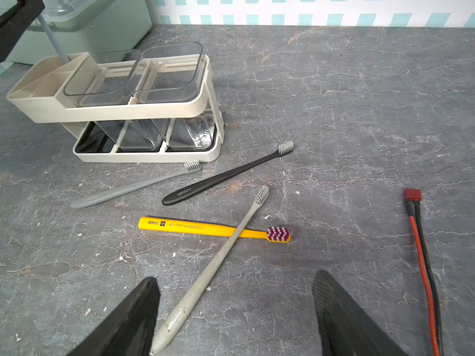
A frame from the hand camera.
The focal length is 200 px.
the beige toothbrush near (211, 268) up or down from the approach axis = down
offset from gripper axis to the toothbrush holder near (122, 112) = 124 millimetres to the left, then 46 millimetres up
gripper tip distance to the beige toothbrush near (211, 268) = 125 millimetres
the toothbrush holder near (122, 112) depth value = 227 millimetres
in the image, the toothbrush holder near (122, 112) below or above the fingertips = above
